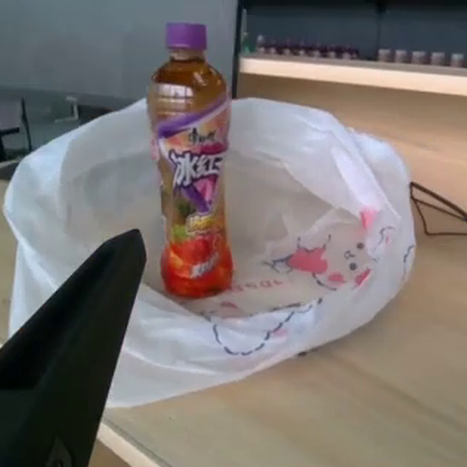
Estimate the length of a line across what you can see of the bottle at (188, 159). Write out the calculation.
Real size ≈ 5.1 cm
Endpoints: (156, 160), (223, 159)
Apparent size = √((223 - 156)² + (160 - 159)²) = 67 px
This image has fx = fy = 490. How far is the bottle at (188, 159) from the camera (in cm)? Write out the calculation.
Depth = focal length × real size / apparent size = 490 × 5.1 / 67 = 37.3 cm
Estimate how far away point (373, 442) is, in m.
0.289
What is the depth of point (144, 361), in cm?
32.1
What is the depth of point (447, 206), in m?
0.630
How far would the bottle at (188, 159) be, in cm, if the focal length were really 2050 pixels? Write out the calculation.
Depth = focal length × real size / apparent size = 2050 × 5.1 / 67 = 156.0 cm
